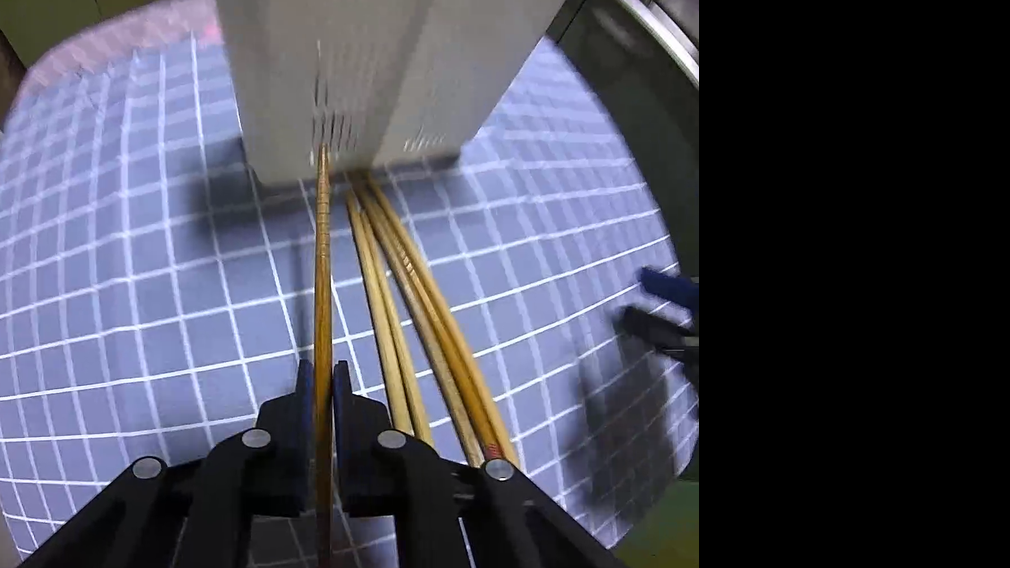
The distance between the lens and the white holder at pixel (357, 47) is 105 mm.
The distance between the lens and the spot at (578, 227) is 218 mm.
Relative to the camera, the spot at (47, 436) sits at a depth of 131 mm.
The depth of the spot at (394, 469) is 76 mm.
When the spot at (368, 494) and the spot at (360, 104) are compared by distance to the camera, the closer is the spot at (368, 494).
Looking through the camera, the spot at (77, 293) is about 157 mm away.
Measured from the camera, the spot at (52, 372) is 142 mm away.
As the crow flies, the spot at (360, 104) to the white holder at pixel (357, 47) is 35 mm.
